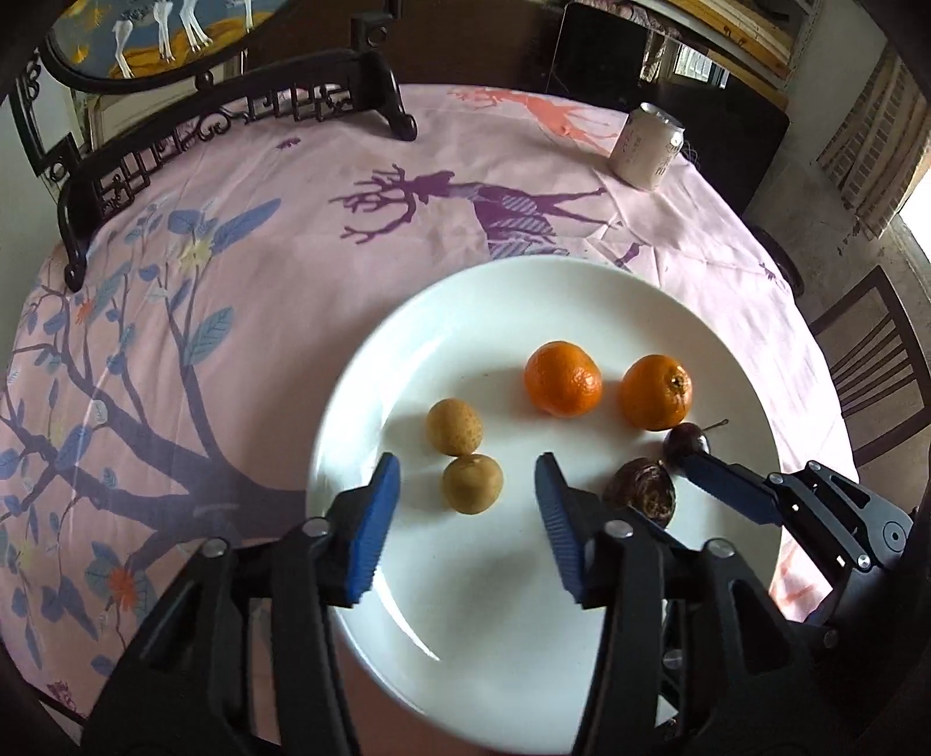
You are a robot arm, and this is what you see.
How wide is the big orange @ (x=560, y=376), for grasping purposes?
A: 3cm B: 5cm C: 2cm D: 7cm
A
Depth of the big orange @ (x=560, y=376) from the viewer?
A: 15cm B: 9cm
A
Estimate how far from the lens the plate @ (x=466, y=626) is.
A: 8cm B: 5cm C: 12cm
C
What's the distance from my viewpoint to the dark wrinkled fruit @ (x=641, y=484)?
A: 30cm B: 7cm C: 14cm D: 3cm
C
